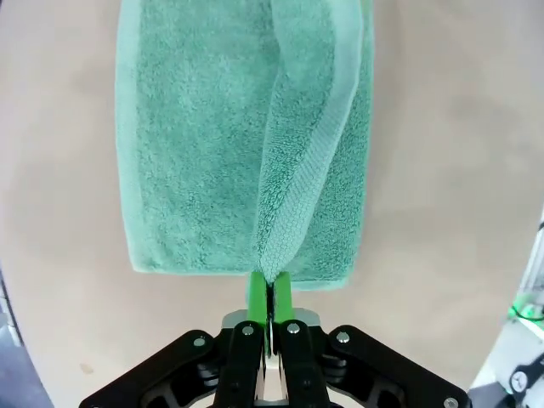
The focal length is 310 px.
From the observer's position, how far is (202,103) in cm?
21.2

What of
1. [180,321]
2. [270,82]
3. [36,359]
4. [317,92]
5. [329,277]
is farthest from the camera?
[36,359]

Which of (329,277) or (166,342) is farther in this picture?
(166,342)

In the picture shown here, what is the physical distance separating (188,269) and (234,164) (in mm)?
96

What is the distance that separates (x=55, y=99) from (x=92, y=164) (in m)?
0.071

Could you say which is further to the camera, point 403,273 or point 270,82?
point 403,273

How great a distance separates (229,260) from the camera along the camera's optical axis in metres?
0.246

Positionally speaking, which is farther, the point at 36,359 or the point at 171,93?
the point at 36,359

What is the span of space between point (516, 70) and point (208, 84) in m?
0.280

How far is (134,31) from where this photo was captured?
0.195 meters

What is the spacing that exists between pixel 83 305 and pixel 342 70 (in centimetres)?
31.0

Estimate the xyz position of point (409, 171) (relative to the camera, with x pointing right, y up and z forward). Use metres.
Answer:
(0.110, 0.031, 0.230)

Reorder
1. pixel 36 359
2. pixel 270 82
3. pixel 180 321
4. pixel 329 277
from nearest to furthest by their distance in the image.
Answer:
pixel 270 82, pixel 329 277, pixel 180 321, pixel 36 359

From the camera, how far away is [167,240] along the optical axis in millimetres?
241

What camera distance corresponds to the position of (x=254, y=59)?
8.03 inches

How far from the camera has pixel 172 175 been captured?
8.93 inches

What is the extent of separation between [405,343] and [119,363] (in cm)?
30.7

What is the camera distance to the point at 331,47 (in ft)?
0.578

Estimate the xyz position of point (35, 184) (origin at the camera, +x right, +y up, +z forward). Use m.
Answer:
(-0.219, 0.024, 0.227)

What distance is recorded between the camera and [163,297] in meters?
0.257

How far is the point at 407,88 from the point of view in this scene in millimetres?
212

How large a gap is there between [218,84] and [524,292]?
610mm

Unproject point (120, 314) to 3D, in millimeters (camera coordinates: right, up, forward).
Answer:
(-147, -102, 263)
